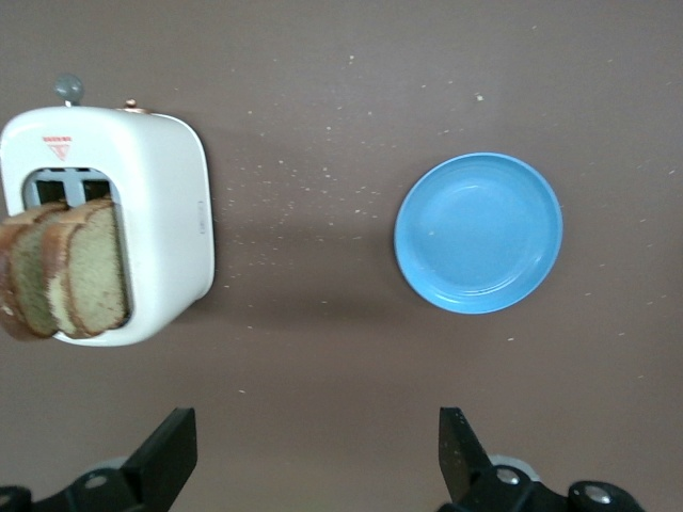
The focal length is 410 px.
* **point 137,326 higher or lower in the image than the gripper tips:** higher
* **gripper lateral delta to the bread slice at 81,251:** 196 millimeters left
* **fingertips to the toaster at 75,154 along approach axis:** 195 millimeters
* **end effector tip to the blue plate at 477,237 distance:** 401 millimeters
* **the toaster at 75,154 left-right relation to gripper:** left
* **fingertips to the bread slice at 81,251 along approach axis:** 161 millimeters
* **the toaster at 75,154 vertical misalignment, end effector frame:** 136 millimeters up
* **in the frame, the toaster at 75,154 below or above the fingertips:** above
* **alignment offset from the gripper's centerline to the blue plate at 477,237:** 174 millimeters right / 60 millimeters up
